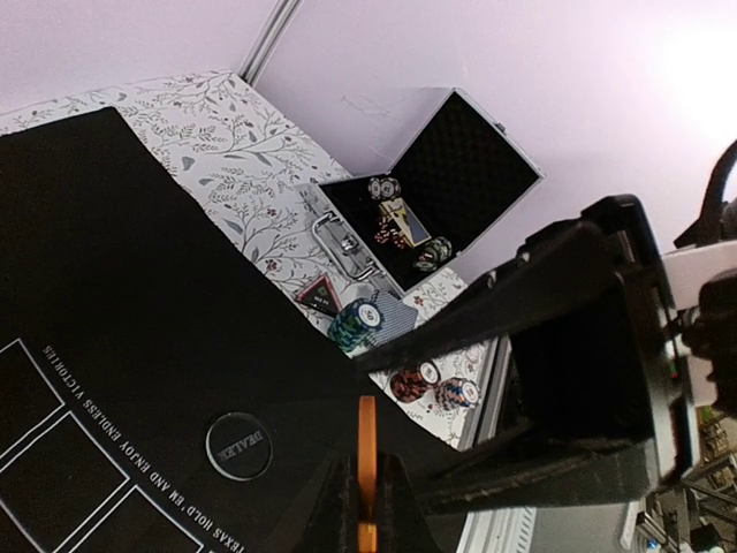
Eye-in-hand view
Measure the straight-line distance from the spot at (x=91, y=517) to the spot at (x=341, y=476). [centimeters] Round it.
26

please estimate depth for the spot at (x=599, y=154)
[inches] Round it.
21

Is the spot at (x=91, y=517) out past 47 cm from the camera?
No.

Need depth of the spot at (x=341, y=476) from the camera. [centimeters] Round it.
8

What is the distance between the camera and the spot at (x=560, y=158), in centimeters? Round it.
58

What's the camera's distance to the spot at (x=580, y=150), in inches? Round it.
22

